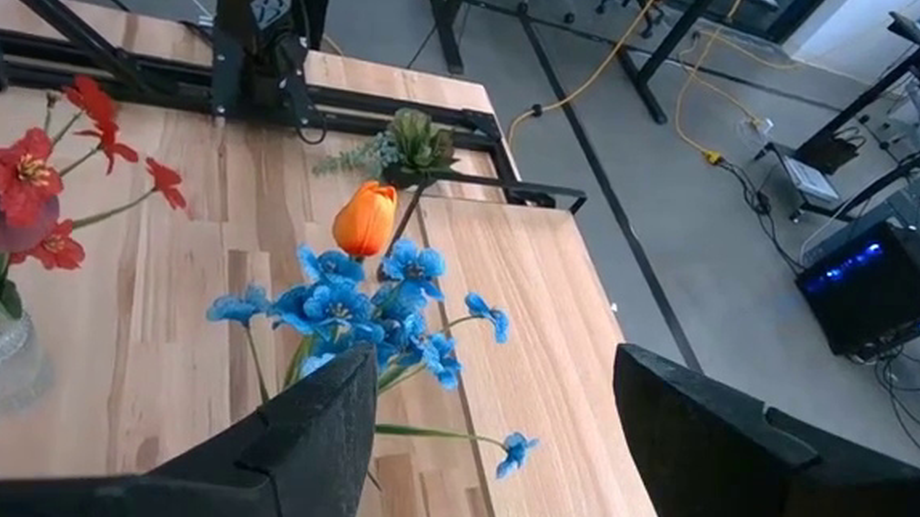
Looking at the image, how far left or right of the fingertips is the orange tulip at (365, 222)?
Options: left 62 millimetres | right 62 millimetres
left 62 millimetres
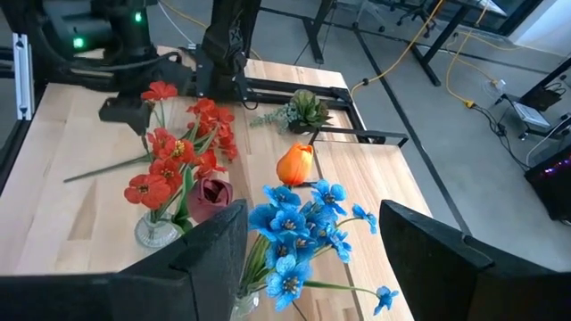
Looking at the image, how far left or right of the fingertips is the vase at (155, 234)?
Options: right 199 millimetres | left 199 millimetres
left 199 millimetres
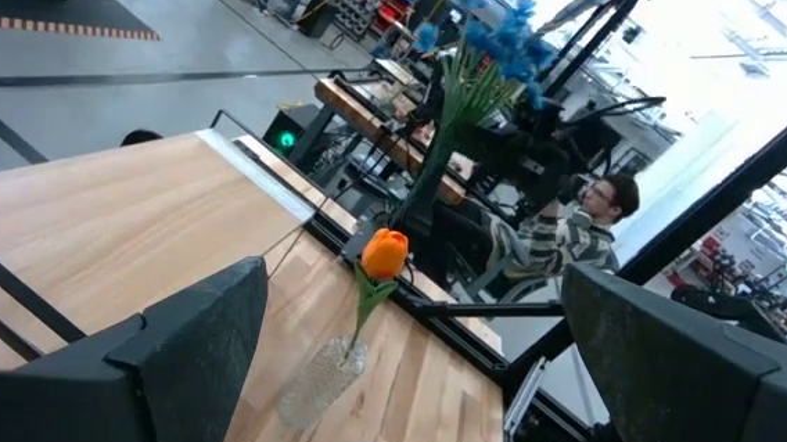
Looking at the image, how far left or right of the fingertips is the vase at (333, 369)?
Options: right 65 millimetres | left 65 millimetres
left 65 millimetres
